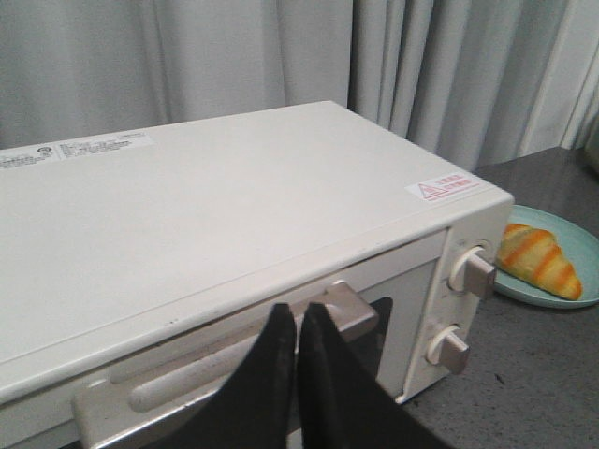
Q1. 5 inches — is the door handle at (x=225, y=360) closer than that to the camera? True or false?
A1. false

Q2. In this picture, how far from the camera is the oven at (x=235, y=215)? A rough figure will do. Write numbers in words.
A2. ten inches

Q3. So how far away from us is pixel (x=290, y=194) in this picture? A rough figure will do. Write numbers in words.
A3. eleven inches

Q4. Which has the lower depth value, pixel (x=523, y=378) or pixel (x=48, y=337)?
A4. pixel (x=48, y=337)

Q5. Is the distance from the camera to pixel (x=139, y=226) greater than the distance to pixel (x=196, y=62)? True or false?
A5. false

